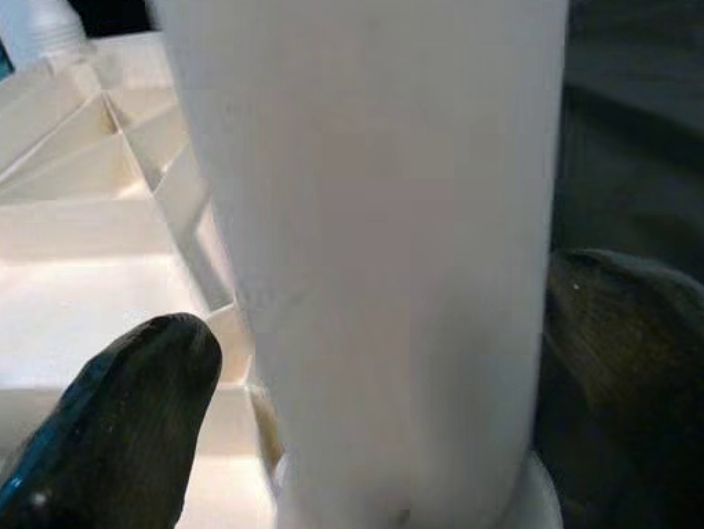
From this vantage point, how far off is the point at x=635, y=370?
7.8 cm
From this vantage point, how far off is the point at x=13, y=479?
5.9 cm
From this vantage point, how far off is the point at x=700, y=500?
6.6 cm
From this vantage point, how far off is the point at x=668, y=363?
7.4 cm
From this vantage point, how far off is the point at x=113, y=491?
6.6 cm
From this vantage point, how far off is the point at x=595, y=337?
8.2 cm
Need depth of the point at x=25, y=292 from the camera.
24.1 cm
